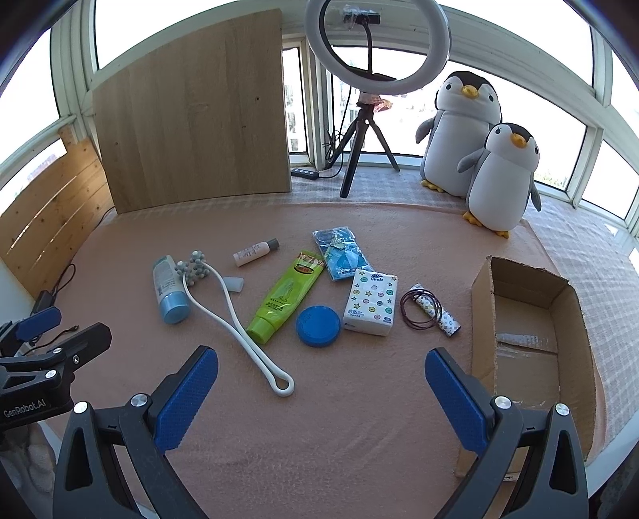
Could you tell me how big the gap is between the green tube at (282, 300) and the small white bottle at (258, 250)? About 1.6 in.
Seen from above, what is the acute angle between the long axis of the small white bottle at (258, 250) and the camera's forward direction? About 60 degrees.
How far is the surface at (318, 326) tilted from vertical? About 89 degrees.
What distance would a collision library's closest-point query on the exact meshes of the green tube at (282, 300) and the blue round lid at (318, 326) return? About 0.4 in.
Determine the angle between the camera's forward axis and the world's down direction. About 45 degrees.
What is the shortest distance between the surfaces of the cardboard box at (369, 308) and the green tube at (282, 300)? About 2.1 in.
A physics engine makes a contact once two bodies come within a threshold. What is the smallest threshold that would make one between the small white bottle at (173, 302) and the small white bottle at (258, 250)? About 3.3 in.
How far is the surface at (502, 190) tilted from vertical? About 9 degrees.
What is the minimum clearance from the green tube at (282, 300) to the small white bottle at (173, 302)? About 3.8 in.
